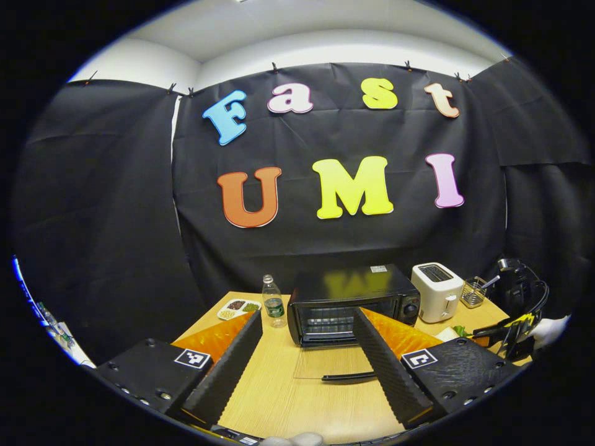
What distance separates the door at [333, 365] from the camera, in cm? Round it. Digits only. 35
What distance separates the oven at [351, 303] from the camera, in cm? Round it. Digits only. 38
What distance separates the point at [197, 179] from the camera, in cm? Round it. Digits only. 81
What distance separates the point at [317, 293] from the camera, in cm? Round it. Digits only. 44
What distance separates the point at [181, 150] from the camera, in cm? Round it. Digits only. 80
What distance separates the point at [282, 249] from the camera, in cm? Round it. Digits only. 81
